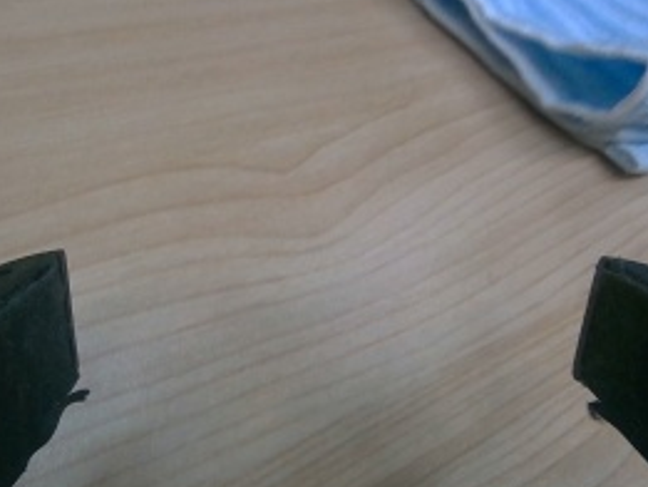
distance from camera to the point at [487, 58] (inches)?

8.7 in

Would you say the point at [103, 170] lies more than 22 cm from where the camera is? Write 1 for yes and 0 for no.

0

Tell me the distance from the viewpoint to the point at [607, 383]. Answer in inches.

3.5 in

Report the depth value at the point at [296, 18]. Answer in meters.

0.218 m

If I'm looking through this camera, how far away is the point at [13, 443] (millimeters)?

70 mm

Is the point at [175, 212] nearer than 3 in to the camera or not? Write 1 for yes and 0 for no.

0

